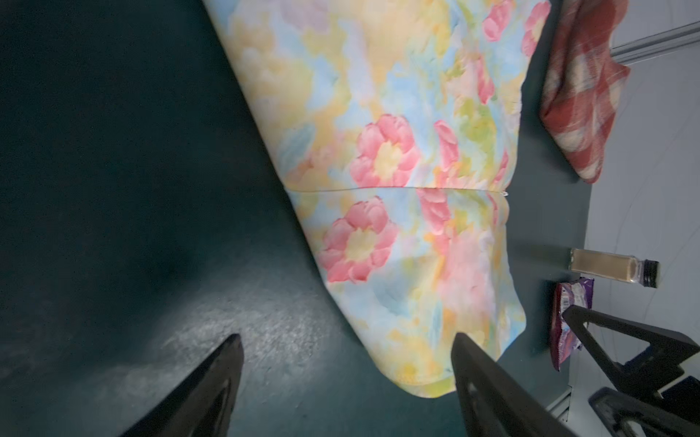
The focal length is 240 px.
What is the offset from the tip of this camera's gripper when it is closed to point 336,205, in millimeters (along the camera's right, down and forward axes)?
(-5, -54, 36)

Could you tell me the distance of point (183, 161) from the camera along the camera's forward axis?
113 millimetres

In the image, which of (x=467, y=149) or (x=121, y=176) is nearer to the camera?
(x=121, y=176)

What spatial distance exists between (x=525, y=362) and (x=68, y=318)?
0.493 meters

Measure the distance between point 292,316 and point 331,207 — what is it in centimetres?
6.9

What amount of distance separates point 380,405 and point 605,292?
0.584 meters

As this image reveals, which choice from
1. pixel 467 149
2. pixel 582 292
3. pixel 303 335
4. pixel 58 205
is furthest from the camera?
pixel 582 292

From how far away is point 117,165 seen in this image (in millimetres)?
101

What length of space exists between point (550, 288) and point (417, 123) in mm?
433

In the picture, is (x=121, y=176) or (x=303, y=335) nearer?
(x=121, y=176)

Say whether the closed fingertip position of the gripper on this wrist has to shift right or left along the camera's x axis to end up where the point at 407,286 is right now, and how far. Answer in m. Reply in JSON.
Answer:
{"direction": "right", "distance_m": 0.036}

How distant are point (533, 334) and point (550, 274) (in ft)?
0.320

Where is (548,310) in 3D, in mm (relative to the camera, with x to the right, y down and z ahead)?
(339, 155, 411)

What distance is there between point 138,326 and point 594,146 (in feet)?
1.914

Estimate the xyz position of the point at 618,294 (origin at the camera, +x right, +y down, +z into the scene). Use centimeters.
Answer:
(53.6, 15.3, 48.2)

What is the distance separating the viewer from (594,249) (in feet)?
1.666

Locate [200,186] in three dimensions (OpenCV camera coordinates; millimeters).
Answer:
(-71, -12, 118)

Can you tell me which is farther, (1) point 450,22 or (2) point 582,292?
(2) point 582,292

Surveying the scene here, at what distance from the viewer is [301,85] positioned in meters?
0.115

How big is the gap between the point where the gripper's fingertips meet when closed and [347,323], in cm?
8.1

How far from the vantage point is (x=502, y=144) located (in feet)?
0.702

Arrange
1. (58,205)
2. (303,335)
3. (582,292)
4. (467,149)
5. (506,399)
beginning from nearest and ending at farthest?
1. (506,399)
2. (58,205)
3. (303,335)
4. (467,149)
5. (582,292)

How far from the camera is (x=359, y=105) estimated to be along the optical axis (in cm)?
12.7

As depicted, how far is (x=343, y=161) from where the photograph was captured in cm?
12.7

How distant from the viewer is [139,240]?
106 millimetres

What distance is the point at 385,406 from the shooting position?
19.8 cm

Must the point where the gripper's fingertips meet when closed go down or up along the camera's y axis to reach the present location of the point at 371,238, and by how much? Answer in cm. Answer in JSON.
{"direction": "up", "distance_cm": 3.7}
